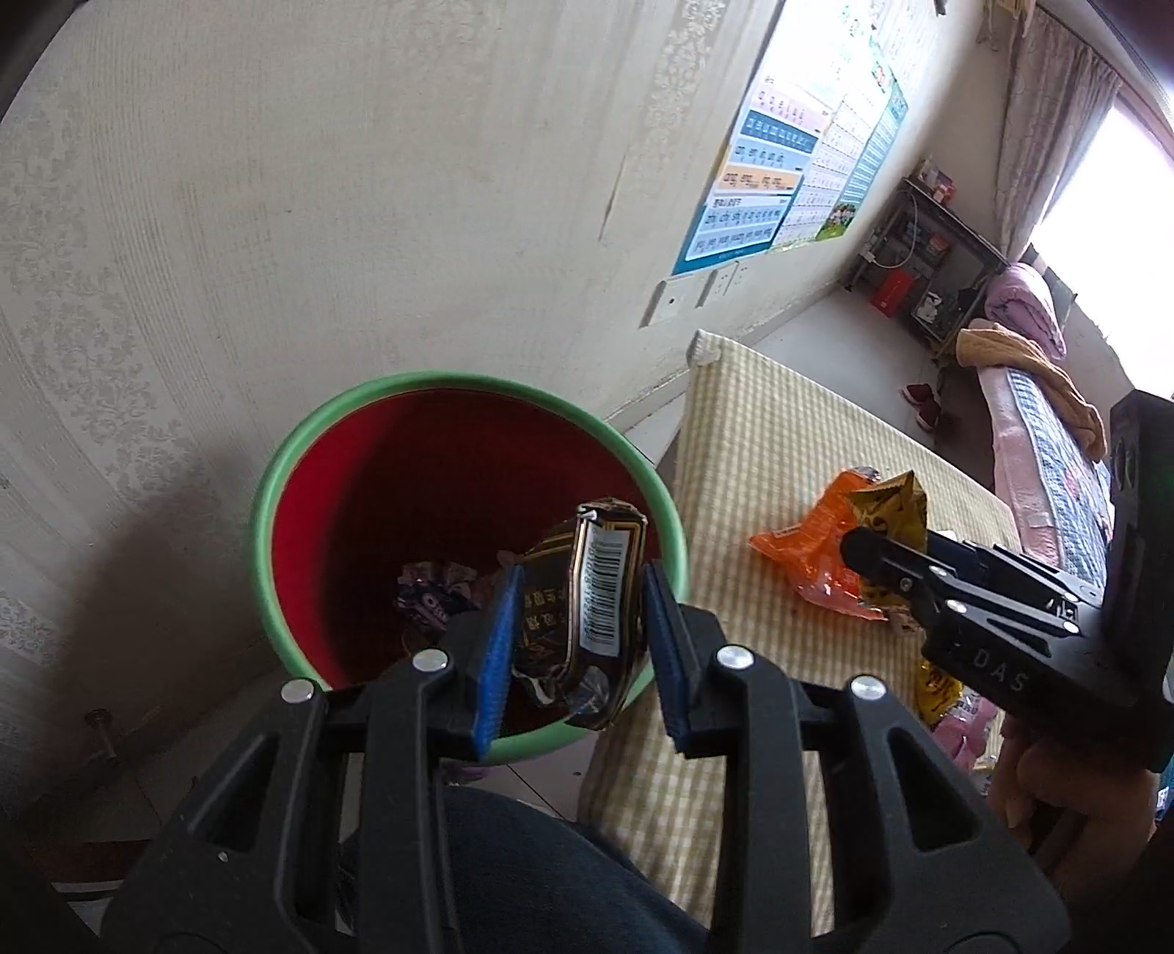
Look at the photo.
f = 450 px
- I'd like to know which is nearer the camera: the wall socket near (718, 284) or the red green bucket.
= red green bucket
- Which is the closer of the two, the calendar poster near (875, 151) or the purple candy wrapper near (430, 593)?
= purple candy wrapper
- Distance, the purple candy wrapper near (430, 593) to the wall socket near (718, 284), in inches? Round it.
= 28
